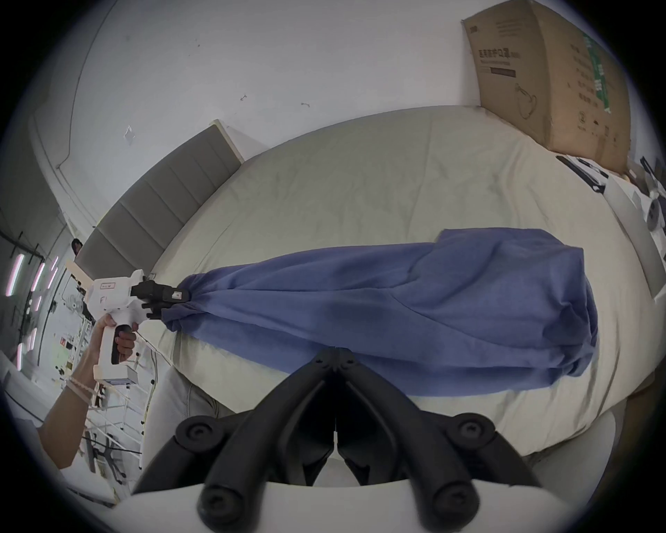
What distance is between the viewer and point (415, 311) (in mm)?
176

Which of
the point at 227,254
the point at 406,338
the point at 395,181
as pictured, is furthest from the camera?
the point at 227,254

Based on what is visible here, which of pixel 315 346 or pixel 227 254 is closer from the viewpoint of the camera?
pixel 315 346

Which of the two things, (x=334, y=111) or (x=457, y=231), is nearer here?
(x=457, y=231)

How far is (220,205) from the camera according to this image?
0.671m

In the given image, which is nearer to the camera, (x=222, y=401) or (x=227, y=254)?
(x=222, y=401)

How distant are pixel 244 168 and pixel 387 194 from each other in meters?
1.004

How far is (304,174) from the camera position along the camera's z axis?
50.8 centimetres

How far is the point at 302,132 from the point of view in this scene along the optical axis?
3.197 ft

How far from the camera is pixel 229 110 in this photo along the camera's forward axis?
87.4cm

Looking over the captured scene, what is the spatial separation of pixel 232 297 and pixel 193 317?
115 mm

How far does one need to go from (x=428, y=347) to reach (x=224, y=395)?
24.8 cm

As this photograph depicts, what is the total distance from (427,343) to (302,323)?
0.130m

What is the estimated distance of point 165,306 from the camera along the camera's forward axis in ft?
0.934

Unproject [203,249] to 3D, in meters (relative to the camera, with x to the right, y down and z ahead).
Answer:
(-0.361, -0.048, 0.475)

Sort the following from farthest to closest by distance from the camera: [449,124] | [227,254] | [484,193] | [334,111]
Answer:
[334,111]
[449,124]
[227,254]
[484,193]

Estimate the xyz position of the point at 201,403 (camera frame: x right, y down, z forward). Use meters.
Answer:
(-0.228, 0.235, 0.237)

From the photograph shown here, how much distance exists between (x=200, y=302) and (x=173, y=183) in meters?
0.864

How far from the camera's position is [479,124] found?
41.8 cm

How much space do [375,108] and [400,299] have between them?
1.050m

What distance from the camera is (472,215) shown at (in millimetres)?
228

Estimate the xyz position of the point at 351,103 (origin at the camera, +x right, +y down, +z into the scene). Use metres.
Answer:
(0.097, -0.850, 0.792)

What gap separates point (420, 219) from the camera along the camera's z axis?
258 millimetres
